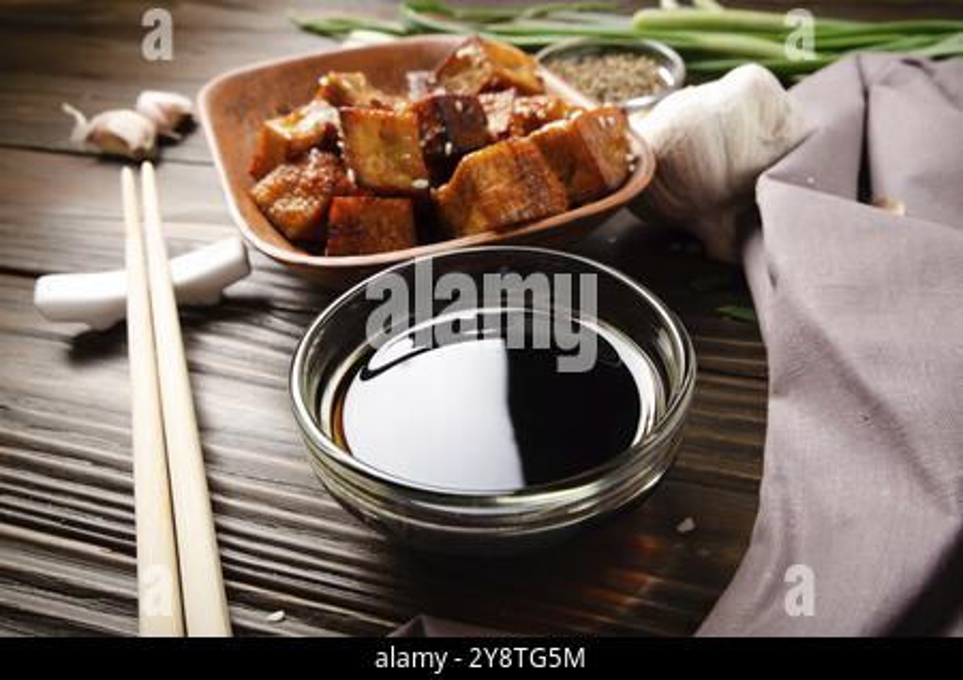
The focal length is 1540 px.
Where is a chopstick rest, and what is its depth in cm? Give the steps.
Position in the image: (112, 285)
Edges: (37, 306), (249, 264)
Size in the image = sqrt((249 - 37)**2 + (306 - 264)**2) = 216 px
Physical size ~ 6.3 cm
Depth = focal length * physical size / size in the image = 1540 * 6.3 / 216 = 44.9 cm
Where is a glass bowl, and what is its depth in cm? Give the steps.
Position in the image: (493, 507)
Edges: (304, 430), (694, 383)
Size in the image = sqrt((694 - 304)**2 + (430 - 383)**2) = 393 px
Physical size ~ 8.9 cm
Depth = focal length * physical size / size in the image = 1540 * 8.9 / 393 = 34.9 cm
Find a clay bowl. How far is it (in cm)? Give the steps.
Position in the image: (386, 71)
Edges: (202, 118), (630, 199)
Size in the image = sqrt((630 - 202)**2 + (199 - 118)**2) = 436 px
Physical size ~ 14.5 cm
Depth = focal length * physical size / size in the image = 1540 * 14.5 / 436 = 51.2 cm
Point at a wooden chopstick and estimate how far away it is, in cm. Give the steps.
Position in the image: (185, 441)
Edges: (146, 163), (210, 634)
Size in the image = sqrt((210 - 146)**2 + (634 - 163)**2) = 475 px
Physical size ~ 11.3 cm
Depth = focal length * physical size / size in the image = 1540 * 11.3 / 475 = 36.6 cm
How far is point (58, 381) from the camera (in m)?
0.435
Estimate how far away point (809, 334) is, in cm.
40.2
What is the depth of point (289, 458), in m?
0.405
